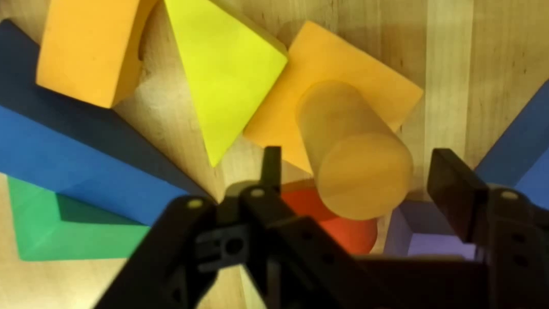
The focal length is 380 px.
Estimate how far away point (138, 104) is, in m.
0.232
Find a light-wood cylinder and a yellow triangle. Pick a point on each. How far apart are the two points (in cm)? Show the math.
Light-wood cylinder: at (359, 156), depth ≈ 14.1 cm
Yellow triangle: at (234, 56), depth ≈ 18.4 cm
Offset across the image ≈ 7.0 cm
Depth offset = 18.4 − 14.1 = 4.3 cm
Distance = √(offset across the image² + depth offset²) = √(7.0² + 4.3²) = 8.2 cm
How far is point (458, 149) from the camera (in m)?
0.246
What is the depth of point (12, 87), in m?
0.179
